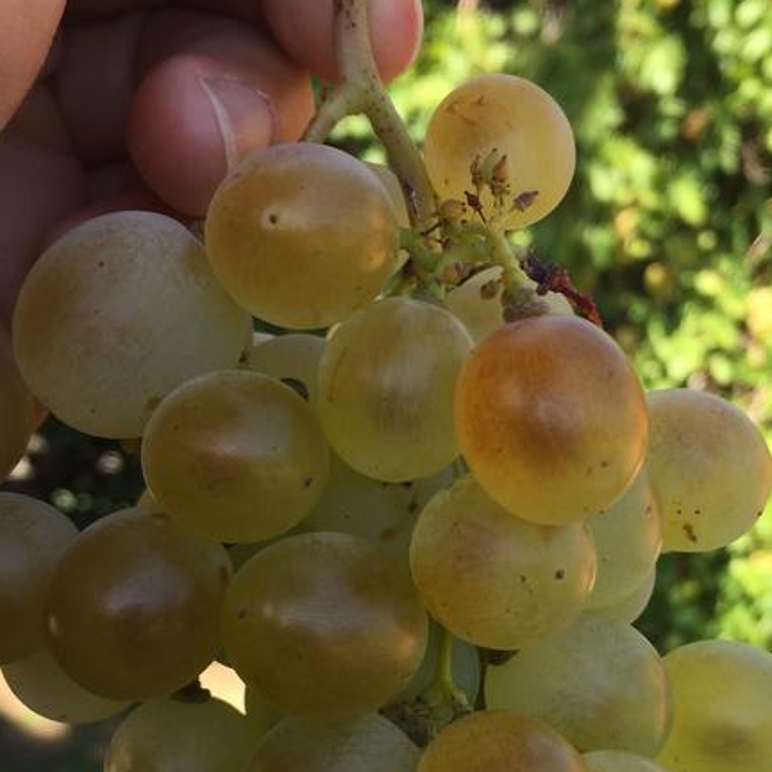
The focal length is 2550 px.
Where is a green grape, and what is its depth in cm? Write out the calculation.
Location: (122, 322)
Edges: (31, 390), (206, 258)
Apparent size = sqrt((206 - 31)**2 + (390 - 258)**2) = 219 px
Real size ~ 1.9 cm
Distance from the camera = focal length * real size / apparent size = 2550 * 1.9 / 219 = 22.1 cm
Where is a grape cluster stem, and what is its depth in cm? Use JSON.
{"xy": [358, 25], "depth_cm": 22.8}
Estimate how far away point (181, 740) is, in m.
0.22
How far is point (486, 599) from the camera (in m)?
0.20
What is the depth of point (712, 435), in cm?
23.0
